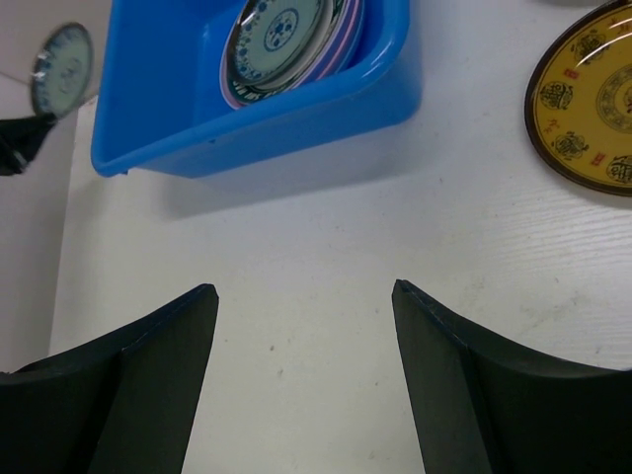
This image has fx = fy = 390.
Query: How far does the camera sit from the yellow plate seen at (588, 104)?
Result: approx. 11.2in
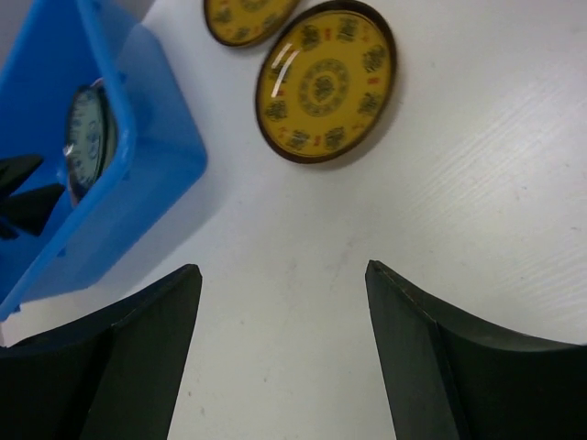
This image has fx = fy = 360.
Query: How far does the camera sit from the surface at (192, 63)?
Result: approx. 18.0in
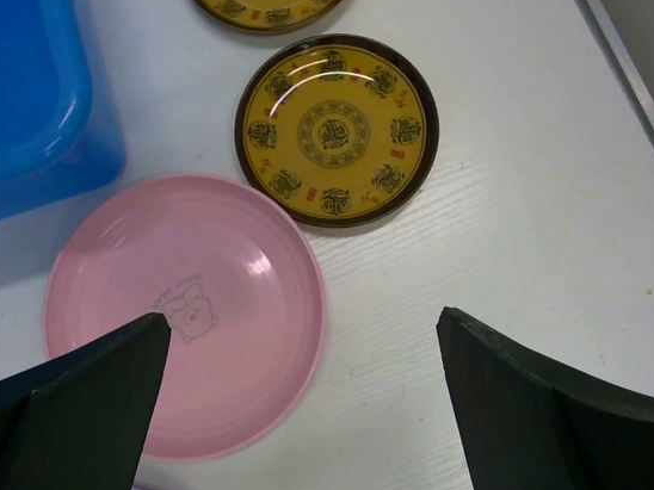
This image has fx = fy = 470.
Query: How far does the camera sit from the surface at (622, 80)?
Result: approx. 14.8in
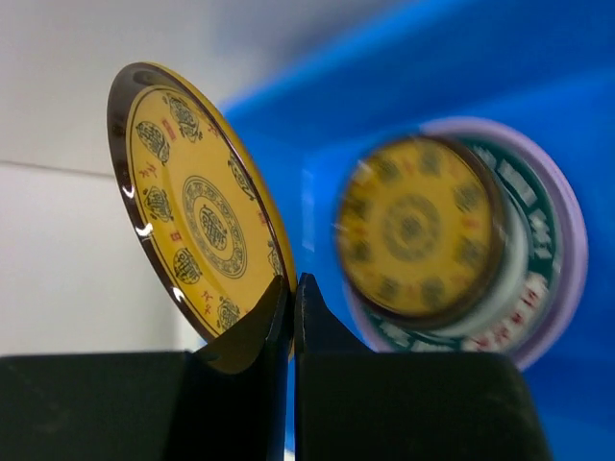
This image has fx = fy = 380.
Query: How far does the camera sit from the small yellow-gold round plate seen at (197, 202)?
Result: approx. 7.2in
